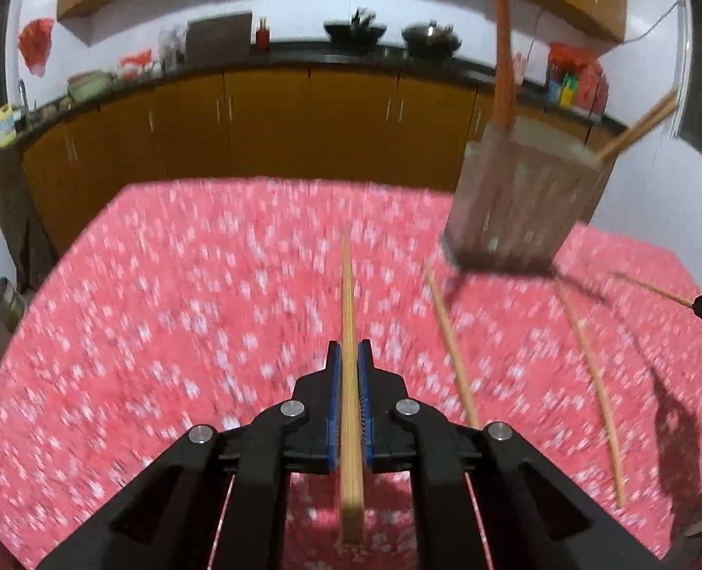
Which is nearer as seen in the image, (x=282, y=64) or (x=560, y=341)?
(x=560, y=341)

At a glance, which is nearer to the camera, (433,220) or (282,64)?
(433,220)

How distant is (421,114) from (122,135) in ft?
4.90

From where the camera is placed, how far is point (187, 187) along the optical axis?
35.0 cm

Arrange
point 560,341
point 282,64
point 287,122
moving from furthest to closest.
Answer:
point 287,122, point 282,64, point 560,341

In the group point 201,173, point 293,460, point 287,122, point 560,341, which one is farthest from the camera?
point 201,173

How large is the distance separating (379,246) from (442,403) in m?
0.16

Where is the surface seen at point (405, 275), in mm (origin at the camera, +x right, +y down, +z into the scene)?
(49, -8, 265)

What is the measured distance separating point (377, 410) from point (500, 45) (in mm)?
204

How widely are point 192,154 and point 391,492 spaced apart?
1.52m

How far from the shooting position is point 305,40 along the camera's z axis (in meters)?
1.26

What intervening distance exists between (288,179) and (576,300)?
4.395 feet

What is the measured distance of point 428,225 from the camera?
1.068 ft

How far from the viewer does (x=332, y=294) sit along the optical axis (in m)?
0.24

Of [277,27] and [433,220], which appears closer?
[433,220]

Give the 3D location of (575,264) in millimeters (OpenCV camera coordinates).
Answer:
(294, -24, 309)

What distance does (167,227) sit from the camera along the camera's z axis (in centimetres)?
28.6

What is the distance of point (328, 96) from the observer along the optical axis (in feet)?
3.54

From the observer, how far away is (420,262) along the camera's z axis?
279 mm

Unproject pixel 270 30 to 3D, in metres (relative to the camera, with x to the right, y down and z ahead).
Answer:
(-0.462, -1.454, 1.192)

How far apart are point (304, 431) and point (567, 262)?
1.251 ft

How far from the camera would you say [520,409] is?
0.18m

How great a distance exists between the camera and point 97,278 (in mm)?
222
